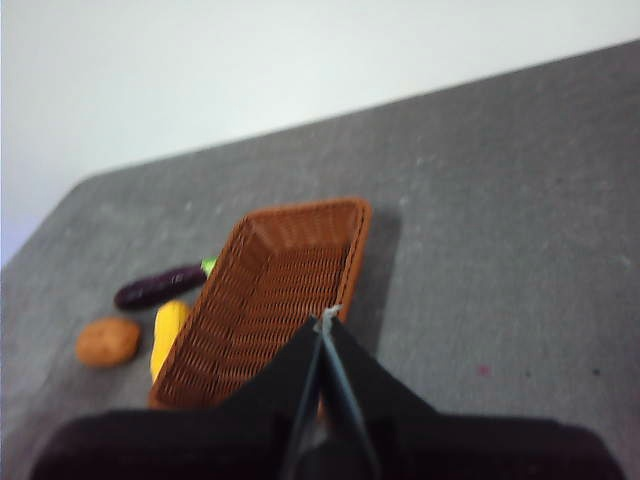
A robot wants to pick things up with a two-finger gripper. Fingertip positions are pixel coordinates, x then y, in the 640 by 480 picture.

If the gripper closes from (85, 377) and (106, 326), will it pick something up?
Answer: Yes

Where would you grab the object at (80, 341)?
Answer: [[95, 376], [126, 317]]

